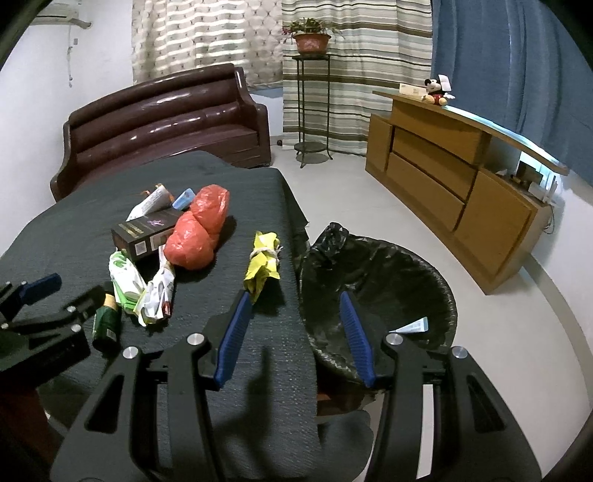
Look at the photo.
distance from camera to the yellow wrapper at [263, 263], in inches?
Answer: 6.3 inches
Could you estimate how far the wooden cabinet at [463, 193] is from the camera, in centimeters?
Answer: 78.1 centimeters
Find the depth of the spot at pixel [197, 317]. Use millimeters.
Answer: 146 millimeters
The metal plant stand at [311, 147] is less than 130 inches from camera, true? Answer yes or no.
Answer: Yes
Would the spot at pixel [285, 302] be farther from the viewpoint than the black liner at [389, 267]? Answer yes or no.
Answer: No
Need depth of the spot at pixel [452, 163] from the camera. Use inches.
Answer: 31.7 inches
